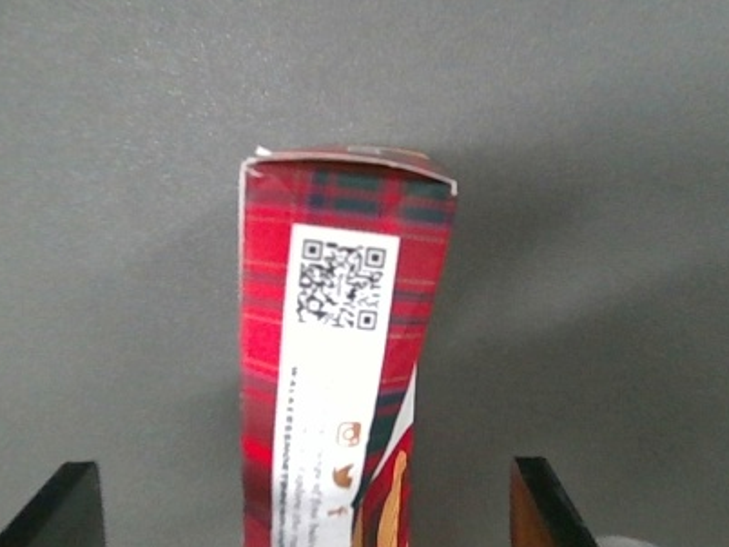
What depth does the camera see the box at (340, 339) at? The box at (340, 339) sits about 12.9 cm away.
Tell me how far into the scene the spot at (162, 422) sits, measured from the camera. I'd say 24.1 cm.
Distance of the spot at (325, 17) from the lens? Its depth is about 21.4 cm.
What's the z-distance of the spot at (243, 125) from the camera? 22.1 cm, roughly.
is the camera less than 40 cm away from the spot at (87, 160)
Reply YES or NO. YES
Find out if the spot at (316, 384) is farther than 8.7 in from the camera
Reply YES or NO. NO
